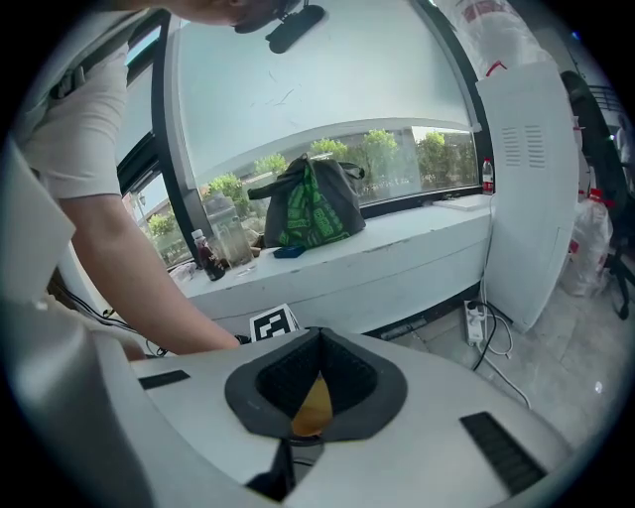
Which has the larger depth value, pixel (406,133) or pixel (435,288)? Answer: Pixel (406,133)
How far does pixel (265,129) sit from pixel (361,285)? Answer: 28.3 inches
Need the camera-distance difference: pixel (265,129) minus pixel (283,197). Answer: 3.0 inches
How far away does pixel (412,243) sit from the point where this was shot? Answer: 14.2 inches
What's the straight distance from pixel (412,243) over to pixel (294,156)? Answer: 23.4 inches
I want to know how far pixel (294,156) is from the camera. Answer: 23.5 inches
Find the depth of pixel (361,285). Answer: 15.3 inches
